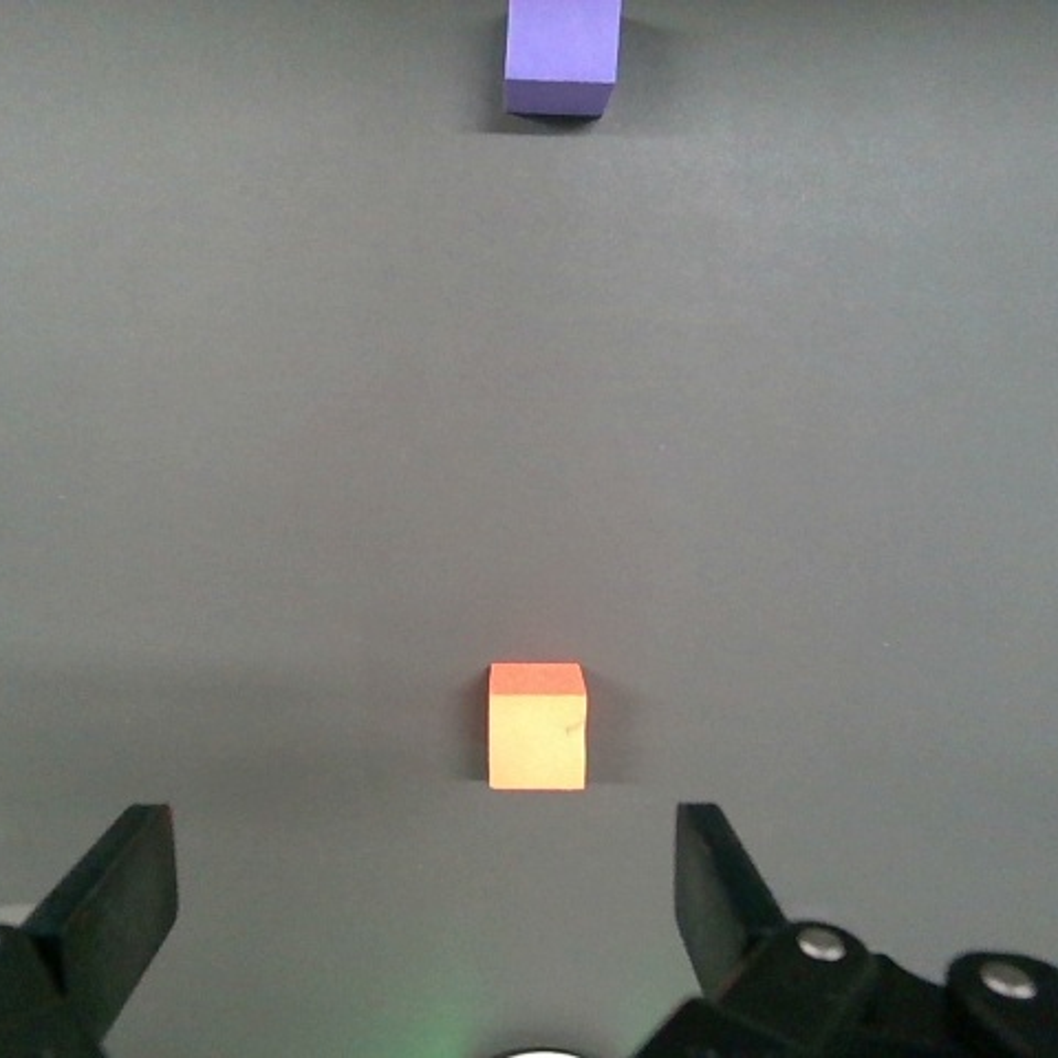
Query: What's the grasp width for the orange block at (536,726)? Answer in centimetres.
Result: ~6cm
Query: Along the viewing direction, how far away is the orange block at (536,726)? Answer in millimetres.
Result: ~535mm
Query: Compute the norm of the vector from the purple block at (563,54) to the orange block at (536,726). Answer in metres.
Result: ~0.39m
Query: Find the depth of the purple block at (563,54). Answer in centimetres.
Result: ~47cm
